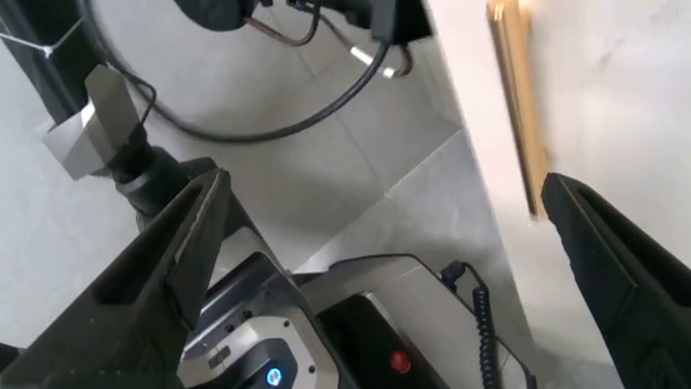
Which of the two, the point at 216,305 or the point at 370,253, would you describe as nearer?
the point at 216,305

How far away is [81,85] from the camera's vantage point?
1.458 feet

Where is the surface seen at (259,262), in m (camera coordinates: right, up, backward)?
(-0.105, -0.082, -0.504)

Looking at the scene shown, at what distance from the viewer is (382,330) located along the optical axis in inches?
26.40

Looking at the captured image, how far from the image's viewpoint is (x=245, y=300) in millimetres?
494

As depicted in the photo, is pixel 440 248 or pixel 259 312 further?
pixel 440 248

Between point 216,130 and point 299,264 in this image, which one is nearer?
point 216,130

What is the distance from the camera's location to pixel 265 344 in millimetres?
500

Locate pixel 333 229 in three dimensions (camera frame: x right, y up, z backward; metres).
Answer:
(-0.030, -0.088, -1.044)

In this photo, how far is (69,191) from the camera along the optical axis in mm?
690

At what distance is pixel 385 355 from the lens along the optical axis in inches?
25.67

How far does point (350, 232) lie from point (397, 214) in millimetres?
132

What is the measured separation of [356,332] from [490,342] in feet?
0.700

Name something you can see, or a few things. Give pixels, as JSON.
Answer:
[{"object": "handle", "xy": [520, 94]}]

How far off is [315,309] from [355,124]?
0.391m

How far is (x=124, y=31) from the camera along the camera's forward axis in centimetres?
59.0

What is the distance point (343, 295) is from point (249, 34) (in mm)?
462

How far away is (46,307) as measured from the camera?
79.1 cm
